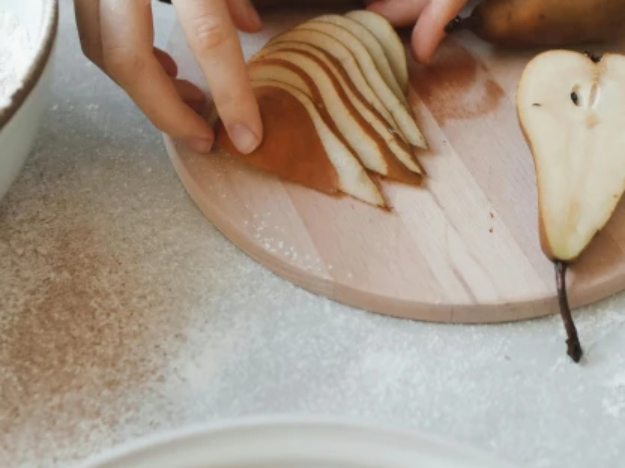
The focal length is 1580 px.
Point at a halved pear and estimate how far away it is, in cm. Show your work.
Position in the image: (586, 146)
Edges: (571, 356), (604, 56)
Span in the image = sqrt((604 - 571)**2 + (356 - 56)**2) = 302 px
Real span ~ 13.2 cm
Distance from the camera = focal length * real span / span in the image = 1580 * 13.2 / 302 = 69.1 cm
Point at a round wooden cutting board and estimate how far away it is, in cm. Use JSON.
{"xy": [478, 185], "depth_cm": 70.1}
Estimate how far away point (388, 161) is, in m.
0.704
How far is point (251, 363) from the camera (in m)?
0.645
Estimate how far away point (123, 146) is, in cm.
72.9
